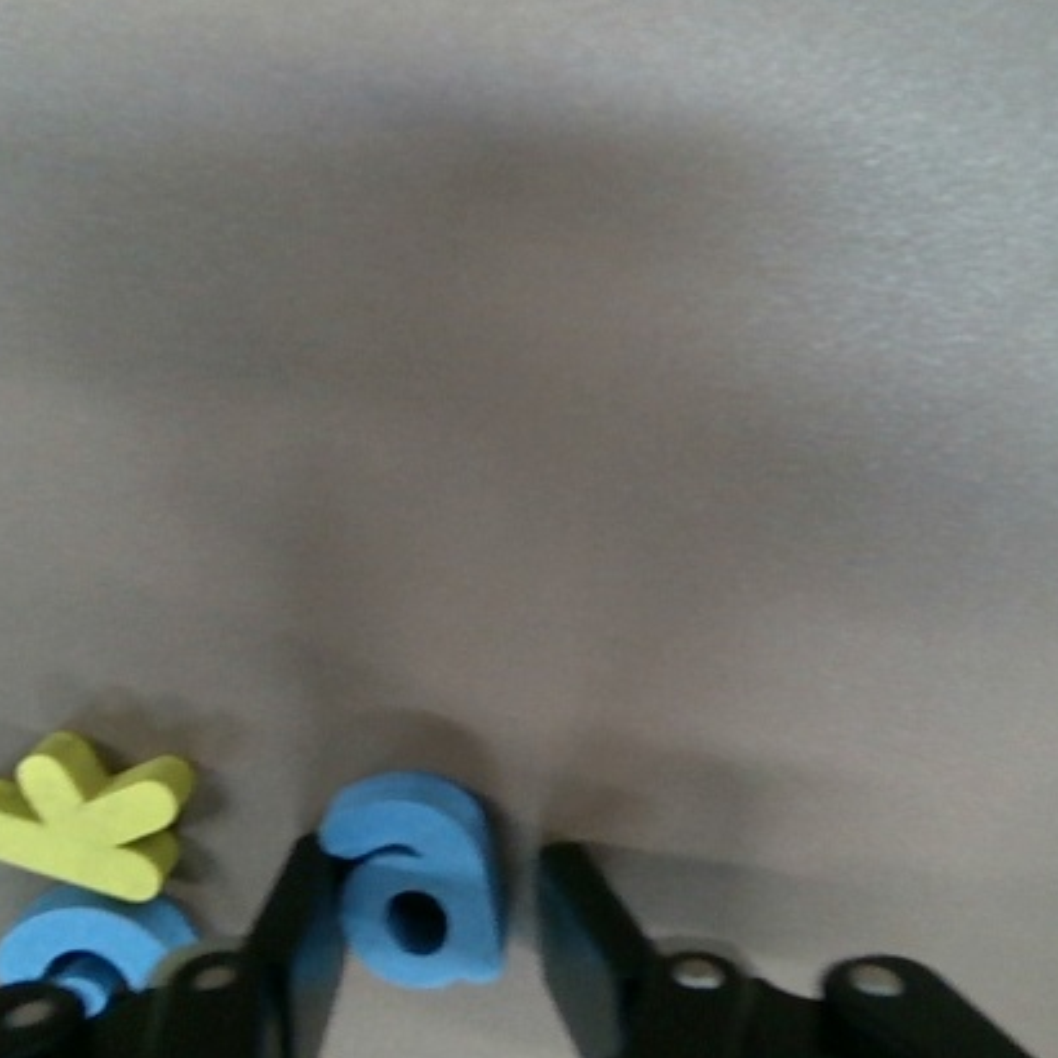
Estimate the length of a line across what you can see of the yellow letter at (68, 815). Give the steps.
True size ~ 2.1 cm
Opposite edges: (54, 878), (86, 742)
Size in pixels = sqrt((86 - 54)**2 + (878 - 742)**2) = 140 px
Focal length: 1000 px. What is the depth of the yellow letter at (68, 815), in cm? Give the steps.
Distance from the camera = focal length * true size / size in pixels = 1000 * 2.1 / 140 = 15.0 cm
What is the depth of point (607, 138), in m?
0.122
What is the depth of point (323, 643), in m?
0.144
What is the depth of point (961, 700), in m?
0.138
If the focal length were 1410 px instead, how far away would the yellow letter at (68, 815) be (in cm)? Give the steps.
Distance from the camera = focal length * true size / size in pixels = 1410 * 2.1 / 140 = 21.1 cm
